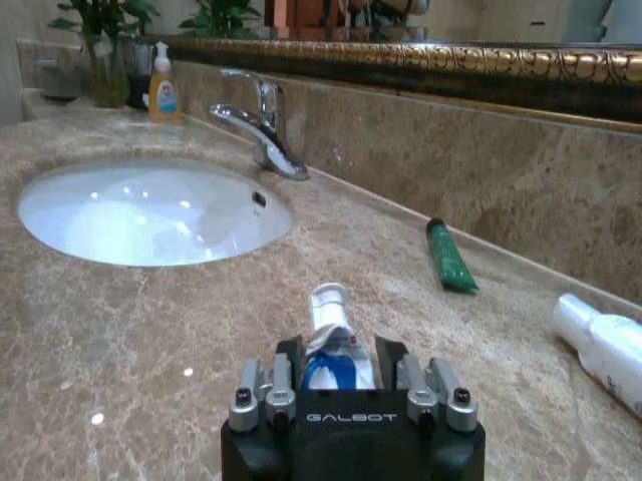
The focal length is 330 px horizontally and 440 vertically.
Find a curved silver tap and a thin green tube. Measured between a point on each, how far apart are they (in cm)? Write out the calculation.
Curved silver tap: pixel (258, 123), depth ≈ 56.5 cm
Thin green tube: pixel (448, 258), depth ≈ 33.5 cm
Difference in the image plane ≈ 29.4 cm
Depth difference = 56.5 - 33.5 = 23.0 cm
Distance = sqrt(difference in the image plane^2 + depth difference^2) = sqrt(29.4^2 + 23.0^2) = 37.3 cm
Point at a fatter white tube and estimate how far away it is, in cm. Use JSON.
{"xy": [604, 349], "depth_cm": 22.0}
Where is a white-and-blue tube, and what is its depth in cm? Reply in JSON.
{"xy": [330, 346], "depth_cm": 19.5}
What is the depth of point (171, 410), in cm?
17.9
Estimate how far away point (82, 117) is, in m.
0.842
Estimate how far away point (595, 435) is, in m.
0.195
